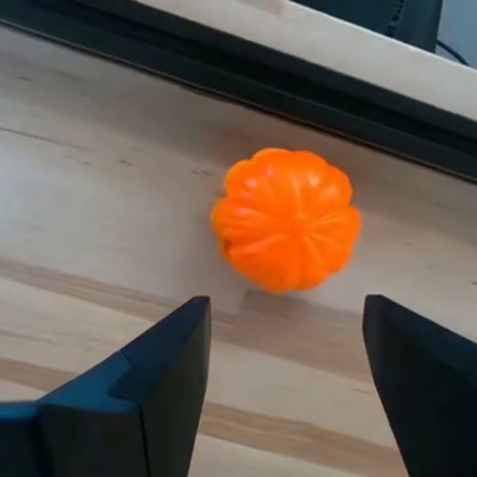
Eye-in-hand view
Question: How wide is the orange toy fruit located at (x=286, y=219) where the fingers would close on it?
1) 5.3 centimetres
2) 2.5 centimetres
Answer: 1

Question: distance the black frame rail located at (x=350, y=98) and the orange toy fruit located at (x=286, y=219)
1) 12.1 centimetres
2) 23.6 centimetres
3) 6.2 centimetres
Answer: 3

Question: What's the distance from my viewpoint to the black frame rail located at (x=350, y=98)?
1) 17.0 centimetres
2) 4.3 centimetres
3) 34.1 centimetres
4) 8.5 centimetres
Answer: 1

